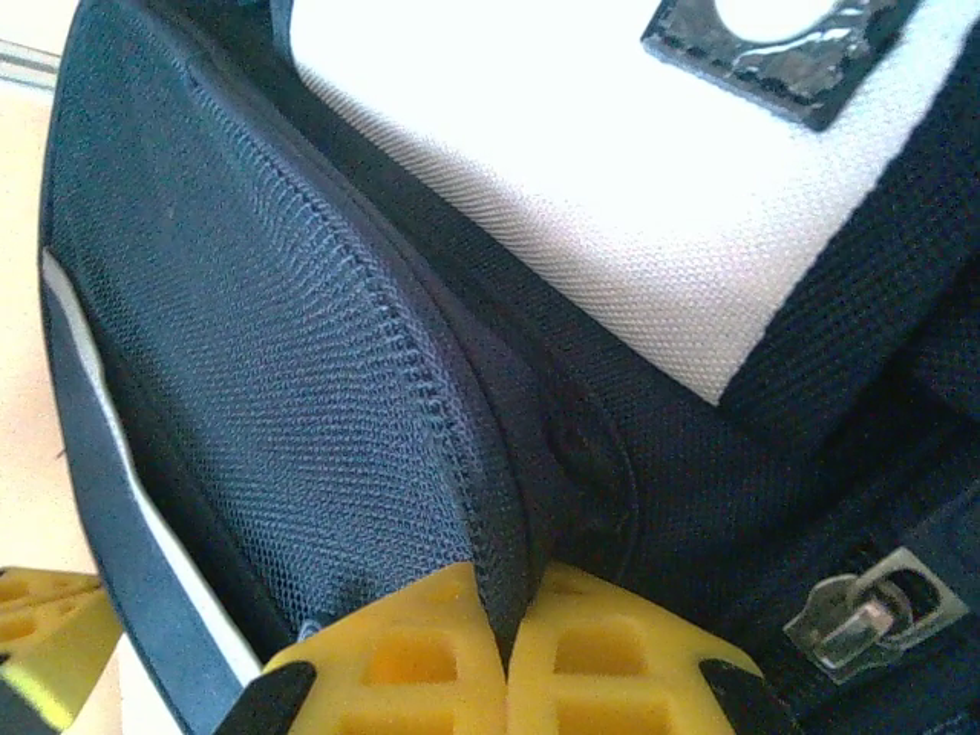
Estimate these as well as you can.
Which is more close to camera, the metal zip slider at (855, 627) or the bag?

The metal zip slider.

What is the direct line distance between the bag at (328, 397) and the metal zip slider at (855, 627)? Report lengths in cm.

9.7 cm.

